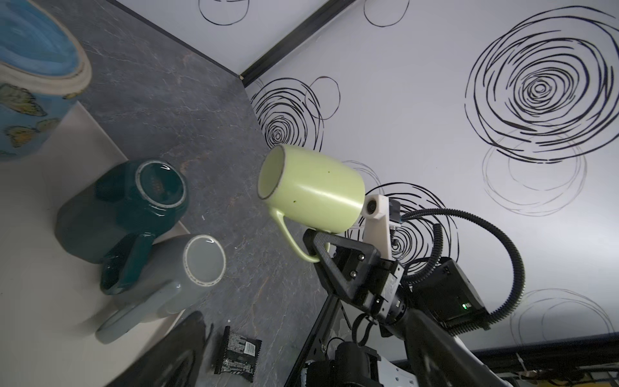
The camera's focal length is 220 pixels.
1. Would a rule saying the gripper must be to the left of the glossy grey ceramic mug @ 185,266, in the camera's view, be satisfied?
No.
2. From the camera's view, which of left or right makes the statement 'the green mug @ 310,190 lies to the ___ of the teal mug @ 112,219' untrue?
Left.
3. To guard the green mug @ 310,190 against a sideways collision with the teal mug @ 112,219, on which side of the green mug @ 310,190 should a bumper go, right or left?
Left.
